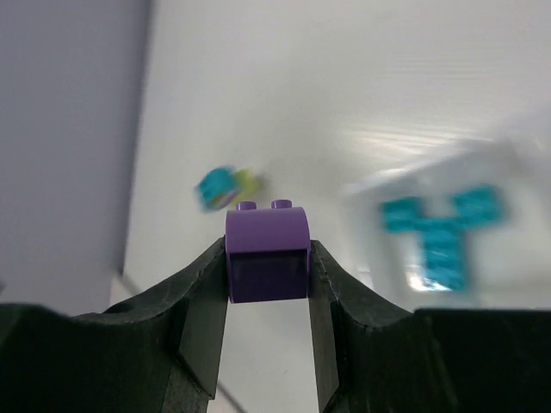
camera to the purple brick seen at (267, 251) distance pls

12.8 centimetres

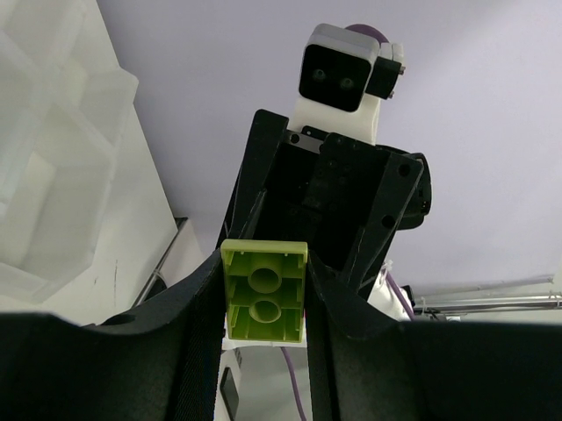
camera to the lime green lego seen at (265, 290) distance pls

12.7 centimetres

